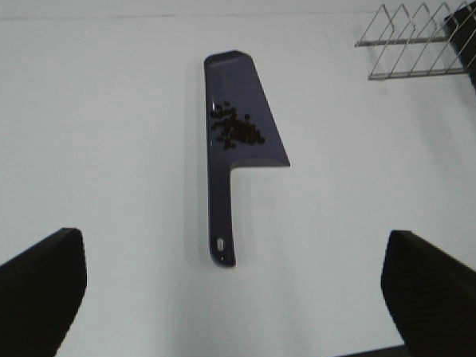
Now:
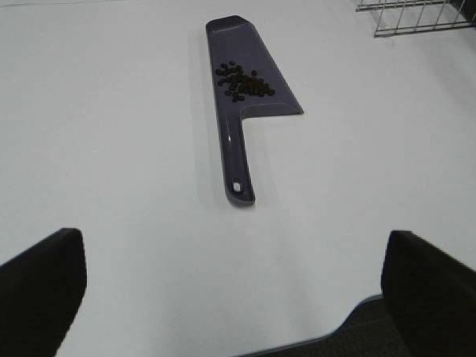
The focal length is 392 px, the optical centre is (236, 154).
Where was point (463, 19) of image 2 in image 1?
[459, 65]
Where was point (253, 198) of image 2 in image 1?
[233, 261]
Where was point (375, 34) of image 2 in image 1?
[369, 77]
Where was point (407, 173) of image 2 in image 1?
[377, 238]
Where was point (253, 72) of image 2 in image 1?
[247, 116]
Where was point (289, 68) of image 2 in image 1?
[281, 112]
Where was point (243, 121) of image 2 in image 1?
[232, 171]
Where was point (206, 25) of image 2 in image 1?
[205, 60]
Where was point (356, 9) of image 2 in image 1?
[355, 45]
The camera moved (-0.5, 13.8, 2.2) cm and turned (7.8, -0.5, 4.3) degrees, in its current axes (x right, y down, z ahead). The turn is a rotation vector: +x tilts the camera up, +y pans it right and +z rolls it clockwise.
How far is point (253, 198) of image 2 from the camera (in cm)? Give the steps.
In image 1: (233, 261)
Lens distortion: small
With the camera's turn undone = (233, 261) rotated by (-7.8, 0.5, -4.3) degrees = (247, 321)
Parallax in y = 321 - 198 = 123 px
Pixels from centre = 321 - 154 = 167 px
Depth = (focal length · move down - pixels from centre · move ahead) / parallax = (392 · 13.8 - 167 · 2.2) / 123 = (5409.6 - 367.4) / 123 = 5042.2 / 123 = 41.0 cm
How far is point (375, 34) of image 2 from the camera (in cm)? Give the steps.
In image 1: (369, 77)
Lens distortion: small
With the camera's turn undone = (369, 77) rotated by (-7.8, 0.5, -4.3) degrees = (366, 121)
Parallax in y = 121 - 34 = 87 px
Pixels from centre = 121 - 154 = -33 px
Depth = (focal length · move down - pixels from centre · move ahead) / parallax = (392 · 13.8 - (-33) · 2.2) / 87 = (5409.6 - (-72.6)) / 87 = 5482.2 / 87 = 63.0 cm
